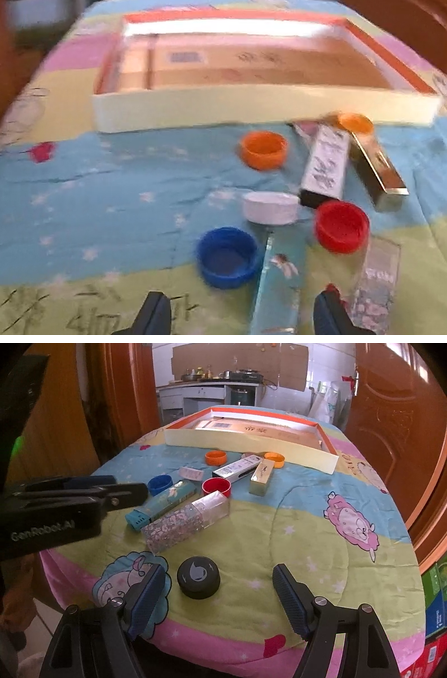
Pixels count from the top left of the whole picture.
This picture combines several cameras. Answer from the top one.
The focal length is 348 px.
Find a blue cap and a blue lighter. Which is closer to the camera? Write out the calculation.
Blue cap: pixel (226, 256), depth: about 17.2 cm
Blue lighter: pixel (273, 312), depth: about 14.6 cm
Compare the depths: 14.6 < 17.2
Closer: blue lighter
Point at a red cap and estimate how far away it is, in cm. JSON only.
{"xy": [341, 227], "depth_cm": 18.9}
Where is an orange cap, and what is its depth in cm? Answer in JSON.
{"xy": [263, 149], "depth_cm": 23.3}
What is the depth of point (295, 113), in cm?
26.1
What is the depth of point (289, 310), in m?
0.148
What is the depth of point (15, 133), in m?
0.232
